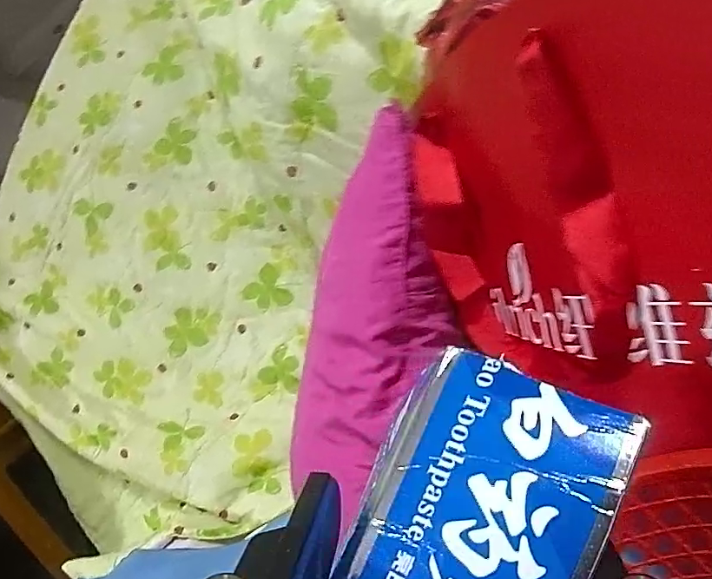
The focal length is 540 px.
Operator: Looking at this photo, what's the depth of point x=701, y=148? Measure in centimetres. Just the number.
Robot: 14.5
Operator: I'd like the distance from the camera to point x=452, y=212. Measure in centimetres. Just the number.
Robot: 31.8
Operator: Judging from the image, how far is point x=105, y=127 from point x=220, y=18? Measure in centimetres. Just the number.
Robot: 42.1
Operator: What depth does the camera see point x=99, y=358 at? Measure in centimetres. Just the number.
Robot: 107.5
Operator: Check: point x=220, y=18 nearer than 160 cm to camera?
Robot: yep
